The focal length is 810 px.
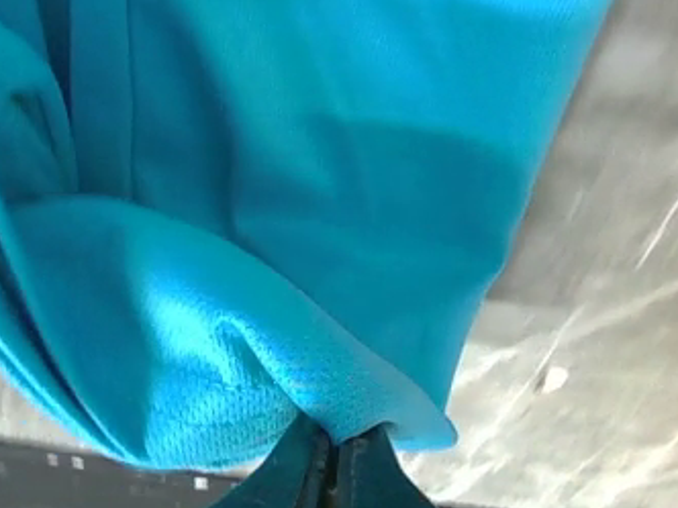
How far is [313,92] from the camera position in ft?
0.614

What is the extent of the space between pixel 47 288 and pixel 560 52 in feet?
0.366

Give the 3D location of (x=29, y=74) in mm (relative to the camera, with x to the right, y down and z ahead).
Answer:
(-52, -30, 139)

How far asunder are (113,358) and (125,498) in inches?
8.58

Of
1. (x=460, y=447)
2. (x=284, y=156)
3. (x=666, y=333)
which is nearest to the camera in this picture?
(x=284, y=156)

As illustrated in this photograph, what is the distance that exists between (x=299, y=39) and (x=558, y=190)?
72 millimetres

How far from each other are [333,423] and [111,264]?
46 mm

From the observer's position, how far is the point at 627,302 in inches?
8.47

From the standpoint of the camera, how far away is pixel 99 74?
188 mm

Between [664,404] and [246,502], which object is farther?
[664,404]

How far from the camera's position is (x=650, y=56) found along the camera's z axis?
17.3 cm

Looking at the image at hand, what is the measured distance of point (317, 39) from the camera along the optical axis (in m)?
0.182

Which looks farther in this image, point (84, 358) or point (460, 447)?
point (460, 447)

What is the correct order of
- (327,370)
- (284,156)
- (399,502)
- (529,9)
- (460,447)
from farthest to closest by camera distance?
1. (460,447)
2. (284,156)
3. (529,9)
4. (327,370)
5. (399,502)

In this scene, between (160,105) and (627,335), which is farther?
(627,335)

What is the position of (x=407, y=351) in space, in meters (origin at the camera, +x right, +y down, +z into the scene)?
(0.017, 0.024, 0.192)

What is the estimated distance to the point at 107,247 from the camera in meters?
0.136

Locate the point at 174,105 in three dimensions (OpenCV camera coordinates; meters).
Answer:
(-0.038, -0.035, 0.193)

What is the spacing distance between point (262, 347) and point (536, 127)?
90 millimetres

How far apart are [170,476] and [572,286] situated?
0.181m

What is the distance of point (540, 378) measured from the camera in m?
0.239

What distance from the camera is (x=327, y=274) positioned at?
0.196 metres

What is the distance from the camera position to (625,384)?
0.766 feet
